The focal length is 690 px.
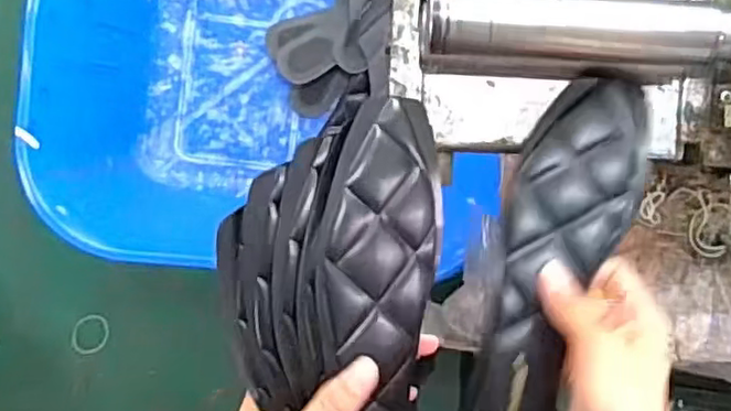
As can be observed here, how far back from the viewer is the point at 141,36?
88.8 cm

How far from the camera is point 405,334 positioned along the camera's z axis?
0.38 metres

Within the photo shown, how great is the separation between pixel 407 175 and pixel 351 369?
0.341 ft

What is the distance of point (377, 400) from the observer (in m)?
0.37

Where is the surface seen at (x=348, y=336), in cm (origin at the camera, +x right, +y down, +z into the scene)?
(-0.7, 6.6, 35.3)

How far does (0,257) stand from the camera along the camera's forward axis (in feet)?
4.40

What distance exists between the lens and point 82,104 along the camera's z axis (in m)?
0.82

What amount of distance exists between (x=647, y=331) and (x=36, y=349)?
1275mm

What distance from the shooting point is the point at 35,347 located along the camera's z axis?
137.0 cm

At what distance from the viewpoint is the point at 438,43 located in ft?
1.24

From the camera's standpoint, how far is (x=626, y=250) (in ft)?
2.09

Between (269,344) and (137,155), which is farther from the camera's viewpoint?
(137,155)

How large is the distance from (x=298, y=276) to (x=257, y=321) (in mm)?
30

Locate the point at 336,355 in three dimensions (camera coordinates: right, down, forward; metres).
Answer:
(-0.013, 0.075, 0.353)

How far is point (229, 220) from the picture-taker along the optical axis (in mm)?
348

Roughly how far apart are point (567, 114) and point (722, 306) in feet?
1.15

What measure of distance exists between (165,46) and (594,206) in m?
0.66

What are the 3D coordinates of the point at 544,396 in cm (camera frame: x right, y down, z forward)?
(10.8, 11.3, 40.5)

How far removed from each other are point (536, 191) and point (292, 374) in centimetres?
17.8
